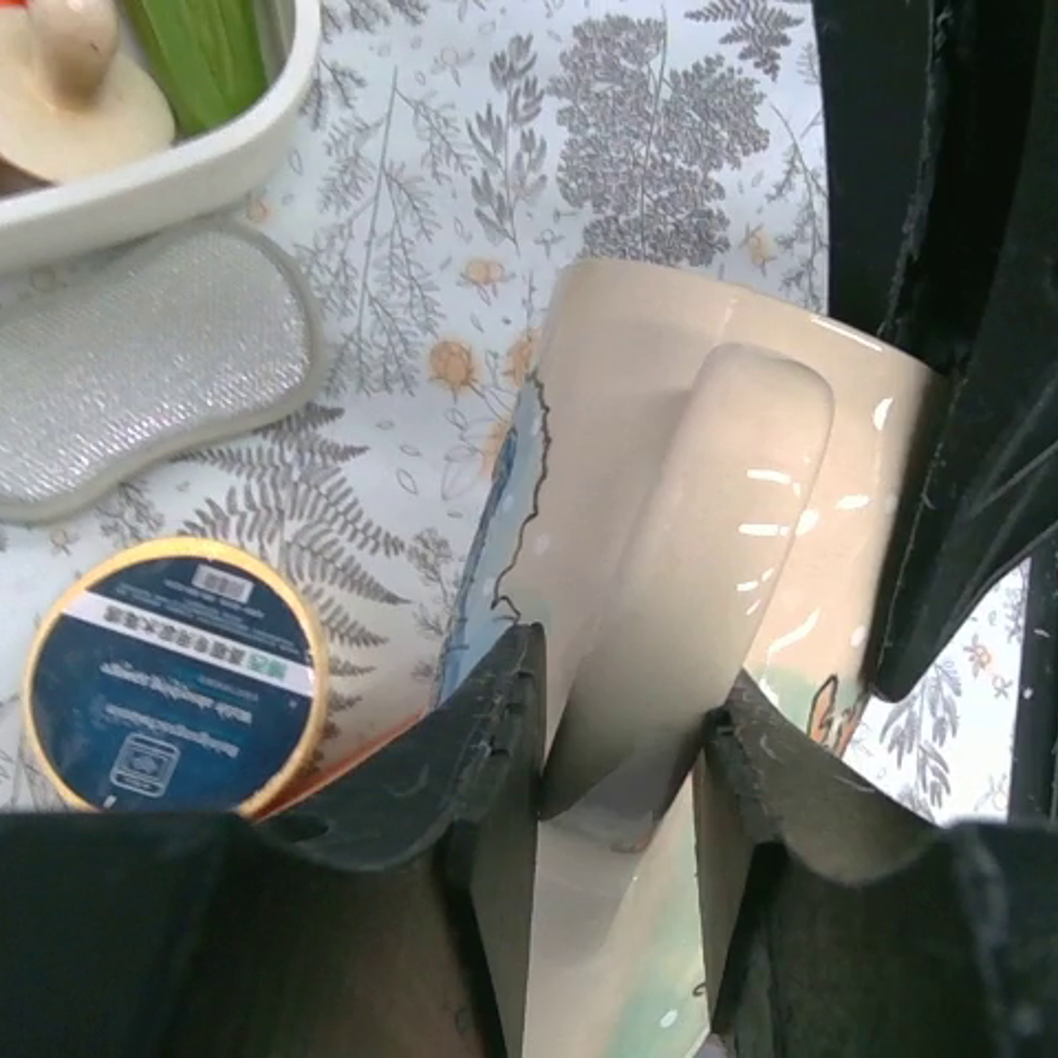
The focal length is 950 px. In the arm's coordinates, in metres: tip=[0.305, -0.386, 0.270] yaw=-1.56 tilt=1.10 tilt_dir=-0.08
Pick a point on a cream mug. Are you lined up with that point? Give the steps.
Cream mug: at (675, 463)
Where the gripper would land if it went straight down: (618, 658)
Gap right in the picture: about 0.003 m
Gap up in the picture: about 0.023 m
Picture right, in the arm's axes = (cos(yaw), sin(yaw)) = (cos(-1.56), sin(-1.56)) = (0.011, -1.000)
Picture up, in the arm's axes = (-sin(yaw), cos(yaw)) = (1.000, 0.011)
Move = gap right * picture right + gap up * picture up = 0.003 * (0.011, -1.000) + 0.023 * (1.000, 0.011) = (0.023, -0.003) m
New position = tip + move = (0.305, -0.386) + (0.023, -0.003) = (0.328, -0.389) m
Length of the move = sqrt(0.023^2 + (-0.003)^2) = 0.023 m
Lined up (within 0.02 m)? 0.023 >= 0.02, so no
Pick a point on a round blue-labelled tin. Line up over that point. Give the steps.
Round blue-labelled tin: at (164, 673)
Where the gripper would land if it went straight down: (618, 658)
Gap right in the picture: about -0.129 m
Gap up in the picture: about 0.013 m
Picture right, in the arm's axes = (cos(yaw), sin(yaw)) = (cos(-1.56), sin(-1.56)) = (0.011, -1.000)
Picture up, in the arm's axes = (-sin(yaw), cos(yaw)) = (1.000, 0.011)
Move = gap right * picture right + gap up * picture up = -0.129 * (0.011, -1.000) + 0.013 * (1.000, 0.011) = (0.012, 0.129) m
New position = tip + move = (0.305, -0.386) + (0.012, 0.129) = (0.317, -0.257) m
Length of the move = sqrt(0.012^2 + 0.129^2) = 0.130 m
Lined up before the move (within 0.02 m)? 0.130 >= 0.02, so no
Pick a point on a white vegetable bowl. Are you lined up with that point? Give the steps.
White vegetable bowl: at (27, 210)
Where the gripper would land if it went straight down: (618, 658)
Gap right in the picture: about -0.172 m
Gap up in the picture: about 0.161 m
Picture right, in the arm's axes = (cos(yaw), sin(yaw)) = (cos(-1.56), sin(-1.56)) = (0.011, -1.000)
Picture up, in the arm's axes = (-sin(yaw), cos(yaw)) = (1.000, 0.011)
Move = gap right * picture right + gap up * picture up = -0.172 * (0.011, -1.000) + 0.161 * (1.000, 0.011) = (0.159, 0.174) m
New position = tip + move = (0.305, -0.386) + (0.159, 0.174) = (0.464, -0.212) m
Length of the move = sqrt(0.159^2 + 0.174^2) = 0.236 m
Lined up (within 0.02 m)? 0.236 >= 0.02, so no
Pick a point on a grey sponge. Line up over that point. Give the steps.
Grey sponge: at (115, 382)
Where the gripper would land if it went straight down: (618, 658)
Gap right in the picture: about -0.163 m
Gap up in the picture: about 0.127 m
Picture right, in the arm's axes = (cos(yaw), sin(yaw)) = (cos(-1.56), sin(-1.56)) = (0.011, -1.000)
Picture up, in the arm's axes = (-sin(yaw), cos(yaw)) = (1.000, 0.011)
Move = gap right * picture right + gap up * picture up = -0.163 * (0.011, -1.000) + 0.127 * (1.000, 0.011) = (0.125, 0.164) m
New position = tip + move = (0.305, -0.386) + (0.125, 0.164) = (0.430, -0.222) m
Length of the move = sqrt(0.125^2 + 0.164^2) = 0.206 m
Lined up before the move (within 0.02 m)? 0.206 >= 0.02, so no
